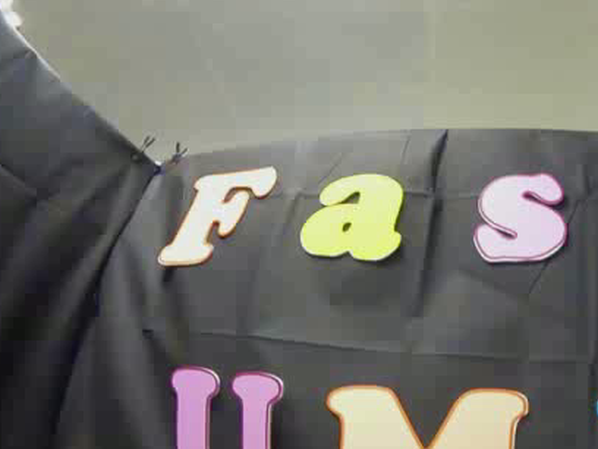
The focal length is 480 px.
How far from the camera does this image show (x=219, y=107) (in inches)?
126.83

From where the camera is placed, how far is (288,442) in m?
0.811

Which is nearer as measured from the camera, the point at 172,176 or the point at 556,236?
the point at 556,236

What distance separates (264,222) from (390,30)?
1658 millimetres

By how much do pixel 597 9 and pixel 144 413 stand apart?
8.042ft

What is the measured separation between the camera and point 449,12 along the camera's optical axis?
82.26 inches

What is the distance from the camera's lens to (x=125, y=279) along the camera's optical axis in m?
1.266

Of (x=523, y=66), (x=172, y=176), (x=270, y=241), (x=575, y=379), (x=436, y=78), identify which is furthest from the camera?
(x=436, y=78)

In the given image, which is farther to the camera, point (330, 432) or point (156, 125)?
point (156, 125)

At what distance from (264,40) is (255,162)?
1.548 metres

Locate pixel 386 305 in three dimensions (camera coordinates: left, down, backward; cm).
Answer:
(-17.8, 18.8, -93.4)

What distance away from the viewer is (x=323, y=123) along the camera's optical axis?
313.6cm

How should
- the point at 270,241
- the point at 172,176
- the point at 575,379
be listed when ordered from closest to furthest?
1. the point at 575,379
2. the point at 270,241
3. the point at 172,176

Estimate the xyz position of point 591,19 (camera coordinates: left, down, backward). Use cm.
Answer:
(-119.7, -123.3, -179.7)

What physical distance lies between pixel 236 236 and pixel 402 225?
0.428 meters

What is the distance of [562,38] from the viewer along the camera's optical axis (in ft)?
6.462

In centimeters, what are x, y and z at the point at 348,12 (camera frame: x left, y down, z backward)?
(-10.5, -126.4, -227.6)

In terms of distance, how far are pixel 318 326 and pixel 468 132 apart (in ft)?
2.243

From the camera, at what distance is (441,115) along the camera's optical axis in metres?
2.755

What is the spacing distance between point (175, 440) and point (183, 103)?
2814mm

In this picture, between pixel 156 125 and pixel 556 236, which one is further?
pixel 156 125

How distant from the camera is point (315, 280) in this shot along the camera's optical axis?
103.5 cm

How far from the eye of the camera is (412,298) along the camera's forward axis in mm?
918
